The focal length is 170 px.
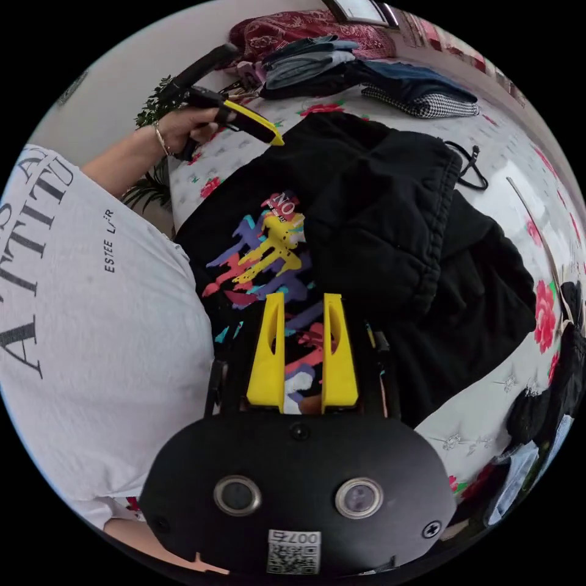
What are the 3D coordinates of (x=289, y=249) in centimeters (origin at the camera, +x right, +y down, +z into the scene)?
(-0.2, -9.4, 31.9)

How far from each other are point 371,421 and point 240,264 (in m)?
0.363

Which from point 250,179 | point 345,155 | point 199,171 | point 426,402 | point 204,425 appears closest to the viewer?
point 204,425

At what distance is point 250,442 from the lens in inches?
1.61

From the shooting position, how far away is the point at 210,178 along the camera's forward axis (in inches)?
19.88

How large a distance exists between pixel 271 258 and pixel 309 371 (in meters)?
0.223

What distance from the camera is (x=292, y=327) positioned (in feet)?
0.967

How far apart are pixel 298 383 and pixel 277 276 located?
0.196 metres

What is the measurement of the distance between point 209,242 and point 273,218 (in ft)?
0.631

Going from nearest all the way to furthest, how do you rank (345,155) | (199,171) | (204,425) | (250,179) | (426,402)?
(204,425) < (426,402) < (345,155) < (250,179) < (199,171)

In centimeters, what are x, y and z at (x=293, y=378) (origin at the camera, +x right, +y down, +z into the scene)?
(0.4, 13.7, 27.7)

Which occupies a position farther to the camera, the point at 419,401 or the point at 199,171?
the point at 199,171

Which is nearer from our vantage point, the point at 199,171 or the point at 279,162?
the point at 279,162

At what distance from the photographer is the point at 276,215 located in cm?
33.5

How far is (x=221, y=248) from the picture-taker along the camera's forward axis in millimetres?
389

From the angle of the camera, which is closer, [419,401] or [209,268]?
[419,401]

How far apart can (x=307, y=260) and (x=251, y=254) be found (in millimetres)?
129

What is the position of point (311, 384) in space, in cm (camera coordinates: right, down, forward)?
(3.5, 14.4, 26.6)

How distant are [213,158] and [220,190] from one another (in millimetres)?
326

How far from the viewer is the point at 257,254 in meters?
0.349

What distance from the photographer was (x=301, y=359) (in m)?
0.279

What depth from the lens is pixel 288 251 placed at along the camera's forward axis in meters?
0.320

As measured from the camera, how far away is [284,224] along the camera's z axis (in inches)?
12.74
